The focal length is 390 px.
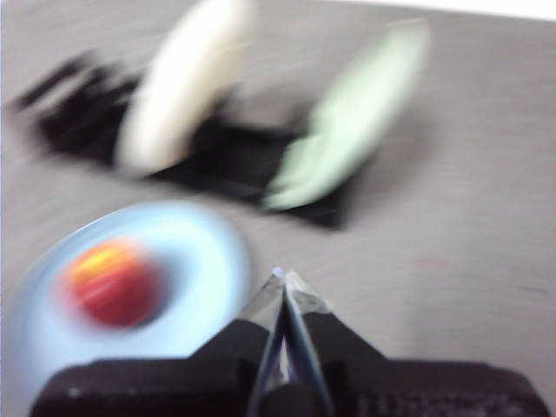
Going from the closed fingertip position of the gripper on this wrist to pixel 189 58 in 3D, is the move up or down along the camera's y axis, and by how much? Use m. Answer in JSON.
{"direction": "up", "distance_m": 0.148}

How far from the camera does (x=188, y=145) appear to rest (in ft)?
1.40

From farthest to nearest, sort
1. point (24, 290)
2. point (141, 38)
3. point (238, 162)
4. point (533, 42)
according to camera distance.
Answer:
point (141, 38), point (533, 42), point (238, 162), point (24, 290)

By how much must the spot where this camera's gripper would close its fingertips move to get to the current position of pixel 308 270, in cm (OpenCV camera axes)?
(2.3, 3.6, 24.8)

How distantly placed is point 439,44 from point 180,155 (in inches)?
17.95

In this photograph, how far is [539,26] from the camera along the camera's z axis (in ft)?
2.11

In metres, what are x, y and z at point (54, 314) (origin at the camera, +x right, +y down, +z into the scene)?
(-0.208, 0.096, 0.355)

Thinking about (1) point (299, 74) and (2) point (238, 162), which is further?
(1) point (299, 74)

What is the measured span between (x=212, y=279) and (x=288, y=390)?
0.976 ft

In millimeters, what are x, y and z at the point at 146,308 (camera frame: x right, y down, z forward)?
(-119, 87, 337)

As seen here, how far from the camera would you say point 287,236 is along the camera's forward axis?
0.41 m

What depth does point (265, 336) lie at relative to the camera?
8.8 cm

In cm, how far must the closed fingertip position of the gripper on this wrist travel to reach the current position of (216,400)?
8.1

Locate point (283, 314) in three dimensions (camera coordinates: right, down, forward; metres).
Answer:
(0.000, 0.030, 0.112)

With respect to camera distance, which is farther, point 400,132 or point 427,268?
point 400,132

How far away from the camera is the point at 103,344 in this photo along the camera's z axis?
0.34 meters

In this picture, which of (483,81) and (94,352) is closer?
(94,352)

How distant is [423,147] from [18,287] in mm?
454

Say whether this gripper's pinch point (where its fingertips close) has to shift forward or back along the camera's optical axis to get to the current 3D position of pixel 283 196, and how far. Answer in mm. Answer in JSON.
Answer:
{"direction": "forward", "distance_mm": 205}

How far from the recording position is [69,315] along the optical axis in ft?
1.16

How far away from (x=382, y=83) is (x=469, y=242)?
0.660 ft

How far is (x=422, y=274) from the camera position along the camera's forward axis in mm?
372

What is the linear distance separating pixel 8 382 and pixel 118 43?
0.56 metres

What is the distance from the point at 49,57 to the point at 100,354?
1.791ft

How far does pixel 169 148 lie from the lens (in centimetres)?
38.3

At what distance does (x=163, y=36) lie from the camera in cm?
68.1

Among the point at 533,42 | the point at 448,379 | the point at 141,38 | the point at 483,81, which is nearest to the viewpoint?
the point at 448,379
